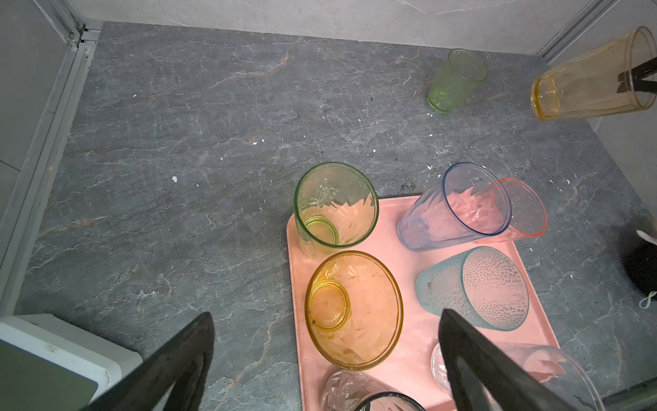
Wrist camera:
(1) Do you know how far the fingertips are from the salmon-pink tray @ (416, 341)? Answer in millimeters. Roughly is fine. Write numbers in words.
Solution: two hundred ninety millimetres
